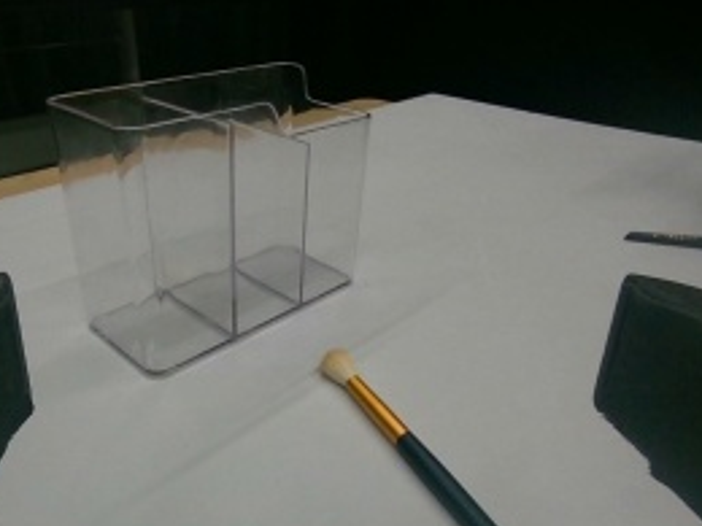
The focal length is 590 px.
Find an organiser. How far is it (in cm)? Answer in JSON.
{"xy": [211, 163], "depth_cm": 21.1}
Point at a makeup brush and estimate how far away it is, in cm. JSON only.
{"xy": [338, 365], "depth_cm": 23.6}
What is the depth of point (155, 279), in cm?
21.6
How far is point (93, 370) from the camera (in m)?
0.243
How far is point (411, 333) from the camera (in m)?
0.268
